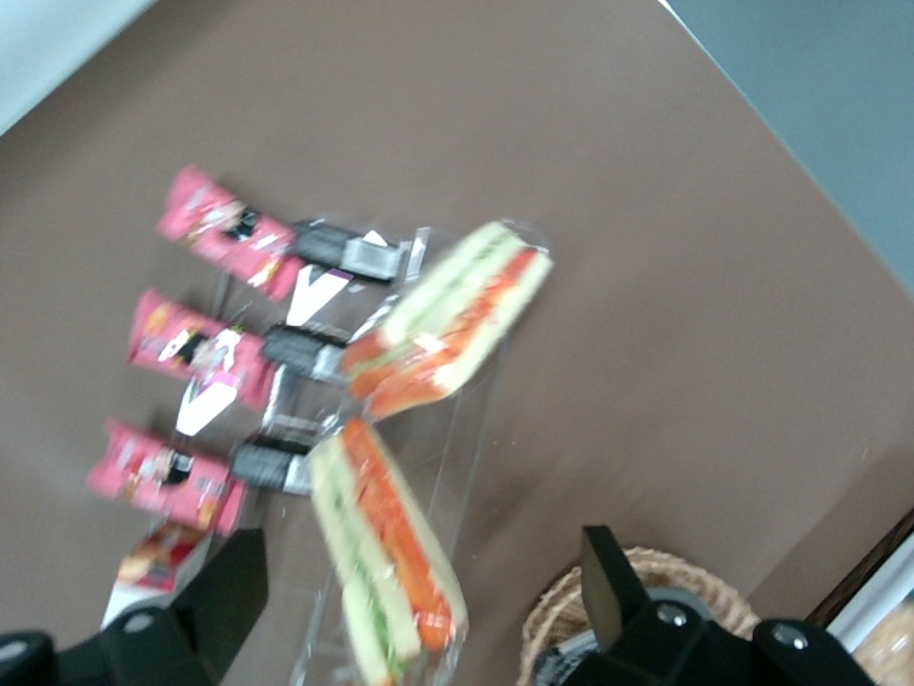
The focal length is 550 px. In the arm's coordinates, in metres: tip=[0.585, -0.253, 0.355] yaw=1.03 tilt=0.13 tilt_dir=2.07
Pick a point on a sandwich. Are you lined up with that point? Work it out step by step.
Sandwich: at (447, 322)
Where the gripper would land: (430, 396)
Offset right in the image ≈ 0.010 m
Offset up in the image ≈ 0.062 m
Image right, in the arm's axes = (cos(yaw), sin(yaw)) = (cos(1.03), sin(1.03)) = (0.515, 0.857)
Image up, in the arm's axes = (-sin(yaw), cos(yaw)) = (-0.857, 0.515)
Move = offset right · image right + offset up · image up = 0.010 · (0.515, 0.857) + 0.062 · (-0.857, 0.515) = (-0.048, 0.041) m
Goal = tip + move = (0.585, -0.253) + (-0.048, 0.041) = (0.537, -0.212) m
Distance to move = √((-0.048)² + 0.041²) = 0.063 m
Lined up (within 0.02 m)? 0.063 ≥ 0.02, so no
